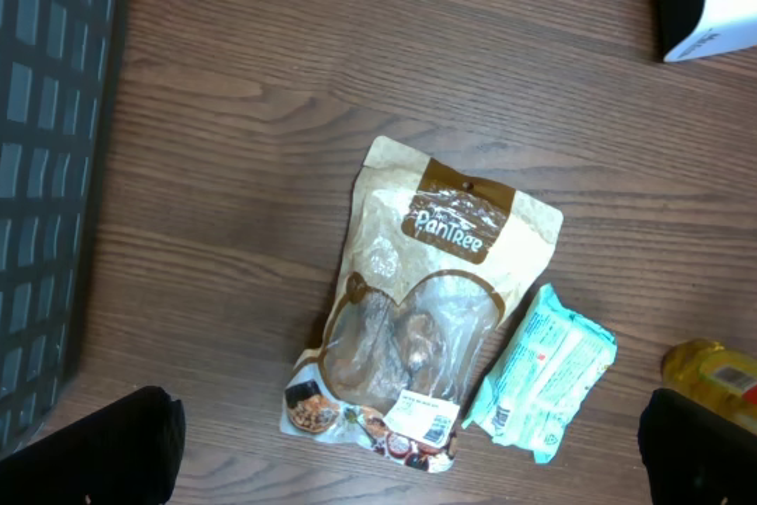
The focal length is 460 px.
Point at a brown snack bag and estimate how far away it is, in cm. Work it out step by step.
Pixel: (452, 236)
Endpoints: (362, 445), (470, 177)
Size in the image = √((470 − 362)² + (445 − 177)²) = 289 px
Physical size ≈ 21.5 cm
Distance from the camera = focal length × physical size / size in the image = 460 × 21.5 / 289 = 34.2 cm
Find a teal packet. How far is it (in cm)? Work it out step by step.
Pixel: (554, 362)
Endpoints: (503, 443), (582, 316)
Size in the image = √((582 − 503)² + (443 − 316)²) = 150 px
Physical size ≈ 11.6 cm
Distance from the camera = focal length × physical size / size in the image = 460 × 11.6 / 150 = 35.6 cm
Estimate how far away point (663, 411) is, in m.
0.087
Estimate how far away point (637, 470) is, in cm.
38.4
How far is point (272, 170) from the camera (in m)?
0.338
